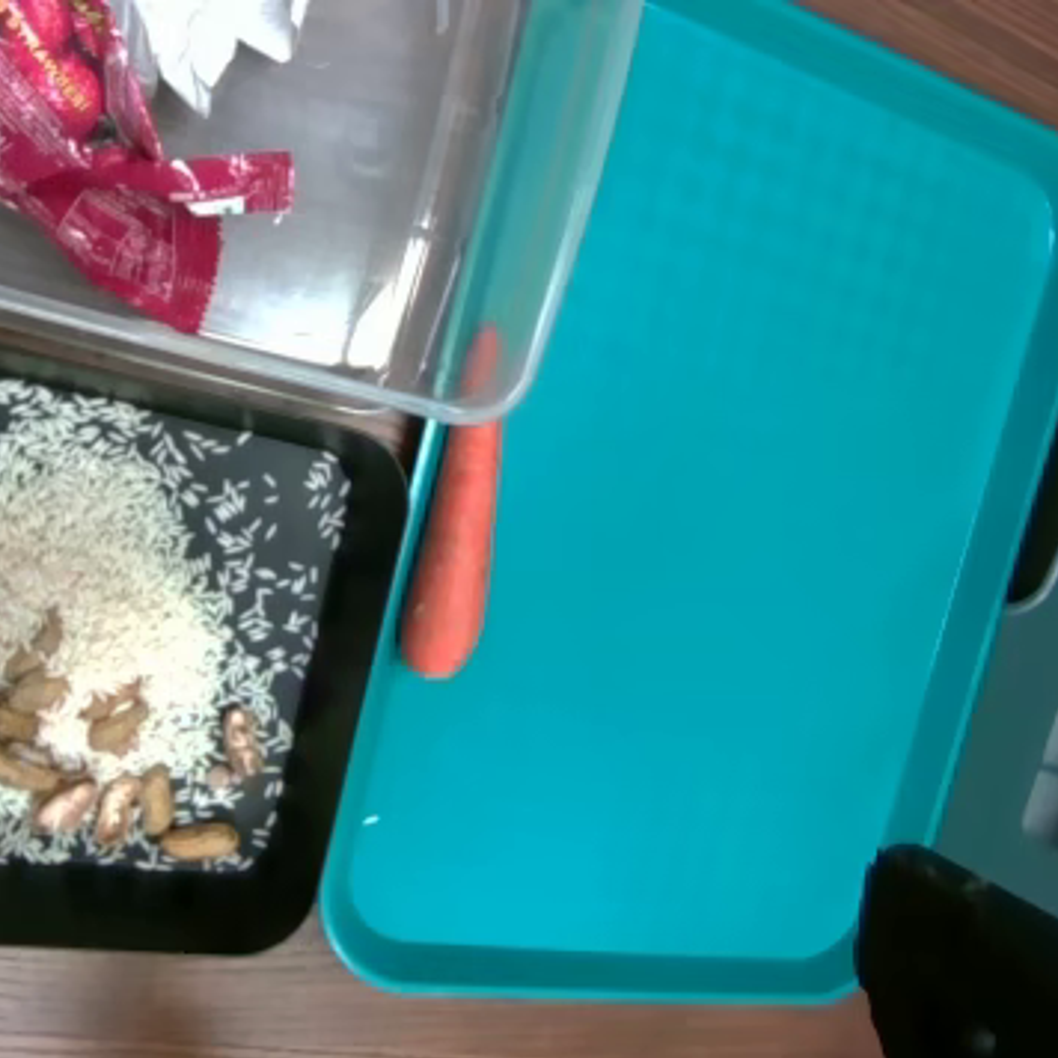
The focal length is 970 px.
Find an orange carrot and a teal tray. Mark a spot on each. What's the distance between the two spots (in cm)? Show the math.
Orange carrot: at (456, 539), depth ≈ 35.2 cm
Teal tray: at (628, 800), depth ≈ 42.0 cm
Offset in the image plane ≈ 13.8 cm
Depth offset = 42.0 − 35.2 = 6.8 cm
Straight-line distance = √(offset in the image plane² + depth offset²) = √(13.8² + 6.8²) = 15.4 cm
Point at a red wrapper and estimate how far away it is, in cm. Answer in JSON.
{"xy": [7, 78], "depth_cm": 26.8}
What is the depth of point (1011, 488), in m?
0.45
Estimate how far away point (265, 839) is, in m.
0.37
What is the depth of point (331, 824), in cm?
36.1
